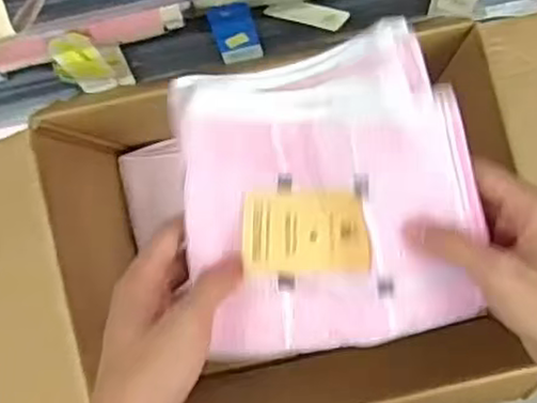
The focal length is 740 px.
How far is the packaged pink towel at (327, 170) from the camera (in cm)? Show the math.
Endpoints: (293, 62), (365, 347)
True size ≈ 17.4 cm
Size in pixels = sqrt((365 - 293)^2 + (347 - 62)^2) = 294 px
Depth = focal length * true size / size in pixels = 740 * 17.4 / 294 = 43.8 cm
